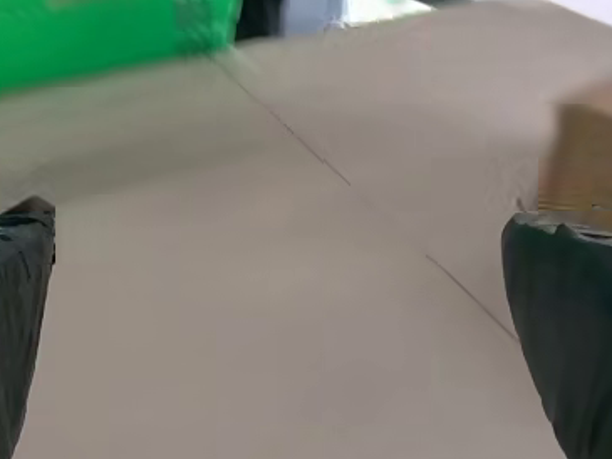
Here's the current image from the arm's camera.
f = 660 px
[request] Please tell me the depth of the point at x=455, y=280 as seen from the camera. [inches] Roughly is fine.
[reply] Somewhere near 15 inches.
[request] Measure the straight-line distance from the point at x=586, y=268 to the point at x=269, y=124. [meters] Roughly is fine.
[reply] Roughly 0.45 meters in a straight line.
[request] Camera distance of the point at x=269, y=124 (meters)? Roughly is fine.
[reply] Depth: 0.53 meters.
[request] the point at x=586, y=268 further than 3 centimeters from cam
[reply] yes
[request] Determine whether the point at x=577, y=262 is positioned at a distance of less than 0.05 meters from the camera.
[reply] no
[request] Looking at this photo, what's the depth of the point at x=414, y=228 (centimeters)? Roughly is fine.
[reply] That's 41 centimeters.
